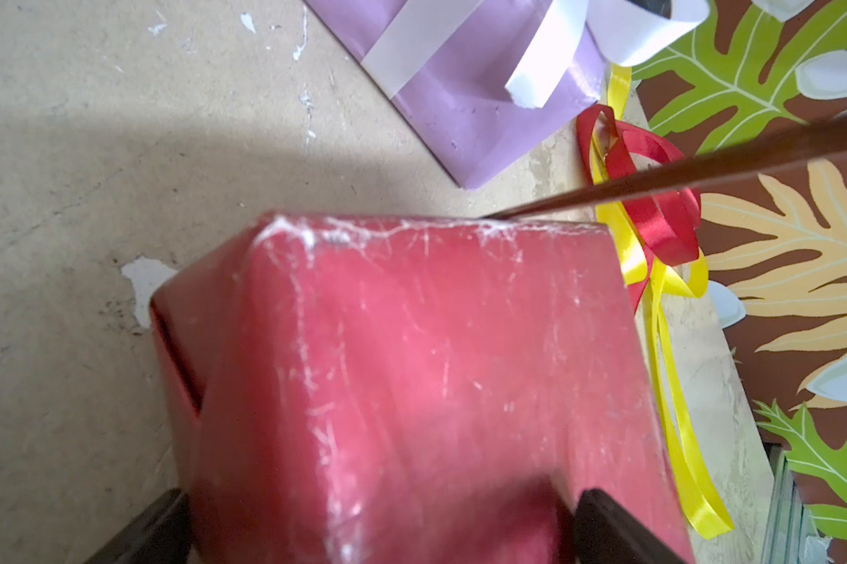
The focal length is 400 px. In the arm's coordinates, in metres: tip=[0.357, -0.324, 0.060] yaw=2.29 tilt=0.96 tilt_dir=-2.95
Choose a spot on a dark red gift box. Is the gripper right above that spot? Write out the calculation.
Dark red gift box: at (426, 382)
Going straight down, the gripper lands at: (389, 514)
Offset right in the picture ≈ -0.013 m (measured in the arm's xy plane; from this camera angle, the point appears right of the landing spot)
Offset up in the picture ≈ 0.026 m
Picture right, in the arm's axes = (cos(yaw), sin(yaw)) = (cos(2.29), sin(2.29)) = (-0.659, 0.752)
Picture up, in the arm's axes = (-sin(yaw), cos(yaw)) = (-0.752, -0.659)
Move = offset right × picture right + offset up × picture up = -0.013 × (-0.659, 0.752) + 0.026 × (-0.752, -0.659) = (-0.011, -0.027) m
Target = tip + move = (0.357, -0.324) + (-0.011, -0.027) = (0.346, -0.351) m
Distance to move = √((-0.011)² + (-0.027)²) = 0.029 m
Lined up (within 0.02 m)? 0.029 ≥ 0.02, so no
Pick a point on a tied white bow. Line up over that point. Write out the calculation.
Tied white bow: at (617, 10)
Going straight down, the gripper lands at: (389, 514)
Offset right in the picture ≈ 0.078 m
Offset up in the picture ≈ 0.163 m
Picture right, in the arm's axes = (cos(yaw), sin(yaw)) = (cos(2.29), sin(2.29)) = (-0.659, 0.752)
Picture up, in the arm's axes = (-sin(yaw), cos(yaw)) = (-0.752, -0.659)
Move = offset right × picture right + offset up × picture up = 0.078 × (-0.659, 0.752) + 0.163 × (-0.752, -0.659) = (-0.174, -0.049) m
Target = tip + move = (0.357, -0.324) + (-0.174, -0.049) = (0.183, -0.373) m
Distance to move = √((-0.174)² + (-0.049)²) = 0.181 m
Already lined up (within 0.02 m)? 0.181 ≥ 0.02, so no
